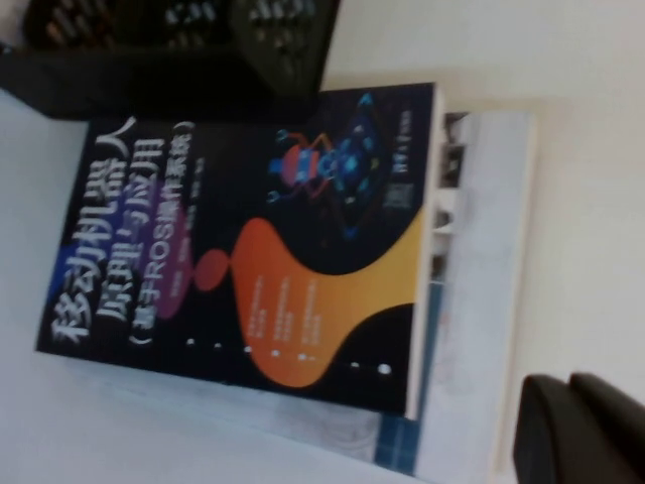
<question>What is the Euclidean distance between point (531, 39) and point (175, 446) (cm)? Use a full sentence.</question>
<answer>A string stretched from point (531, 39) to point (175, 446) would measure 32.3 cm.</answer>
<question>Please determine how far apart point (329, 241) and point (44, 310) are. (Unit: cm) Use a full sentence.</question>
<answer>Taking depth into account, point (329, 241) and point (44, 310) are 19.6 cm apart.</answer>
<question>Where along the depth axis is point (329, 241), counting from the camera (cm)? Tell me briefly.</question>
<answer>The scene depth at point (329, 241) is 31.6 cm.</answer>
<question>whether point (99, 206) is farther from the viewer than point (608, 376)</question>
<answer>yes</answer>
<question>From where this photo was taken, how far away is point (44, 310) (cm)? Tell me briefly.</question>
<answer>Looking through the camera, point (44, 310) is about 38.6 cm away.</answer>
